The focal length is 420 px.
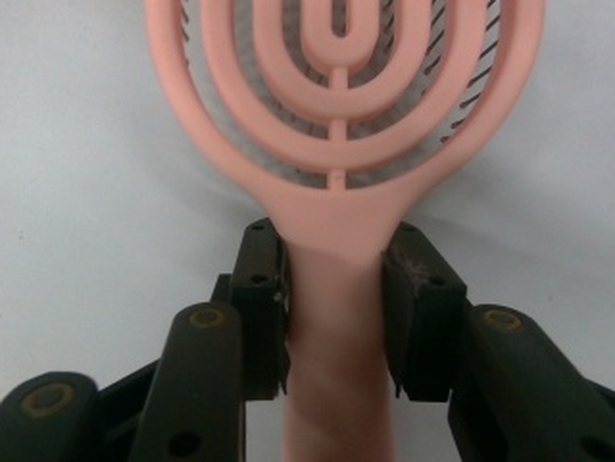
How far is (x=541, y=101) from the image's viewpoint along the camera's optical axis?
0.112 m

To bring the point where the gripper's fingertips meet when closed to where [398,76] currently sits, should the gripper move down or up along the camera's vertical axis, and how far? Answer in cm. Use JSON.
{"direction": "up", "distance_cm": 3.4}

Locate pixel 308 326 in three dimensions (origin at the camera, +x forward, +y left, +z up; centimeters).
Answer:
(8.1, 0.0, -1.8)

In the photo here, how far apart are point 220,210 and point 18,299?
0.195 ft

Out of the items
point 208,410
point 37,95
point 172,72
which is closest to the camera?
point 208,410

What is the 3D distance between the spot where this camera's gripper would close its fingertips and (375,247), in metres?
0.034

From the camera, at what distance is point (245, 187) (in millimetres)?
78

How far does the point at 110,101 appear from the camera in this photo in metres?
0.108

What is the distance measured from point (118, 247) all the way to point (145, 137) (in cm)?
3.0

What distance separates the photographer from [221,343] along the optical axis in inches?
2.38

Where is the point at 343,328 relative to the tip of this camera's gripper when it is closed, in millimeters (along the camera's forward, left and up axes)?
(-32, -3, -12)

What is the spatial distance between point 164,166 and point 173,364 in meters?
0.066

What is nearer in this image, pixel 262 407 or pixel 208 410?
pixel 208 410

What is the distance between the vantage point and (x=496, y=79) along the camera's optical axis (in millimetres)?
76

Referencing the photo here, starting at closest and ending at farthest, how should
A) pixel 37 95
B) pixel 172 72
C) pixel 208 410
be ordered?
pixel 208 410
pixel 172 72
pixel 37 95

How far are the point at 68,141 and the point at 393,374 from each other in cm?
9.9

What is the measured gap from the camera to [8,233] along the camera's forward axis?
10.8 cm

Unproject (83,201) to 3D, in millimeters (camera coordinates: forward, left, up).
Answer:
(108, 60, 8)

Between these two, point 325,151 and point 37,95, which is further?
point 37,95

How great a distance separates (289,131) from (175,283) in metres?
0.056

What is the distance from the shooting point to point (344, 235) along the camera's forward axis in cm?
7.9

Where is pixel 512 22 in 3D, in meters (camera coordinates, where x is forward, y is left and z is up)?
(0.077, -0.037, 0.038)

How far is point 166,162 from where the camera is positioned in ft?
0.357

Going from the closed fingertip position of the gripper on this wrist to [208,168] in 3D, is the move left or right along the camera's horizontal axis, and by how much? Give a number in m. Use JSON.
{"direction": "left", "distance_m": 0.030}

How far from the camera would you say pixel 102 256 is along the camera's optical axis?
0.356 feet

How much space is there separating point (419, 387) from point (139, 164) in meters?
0.086
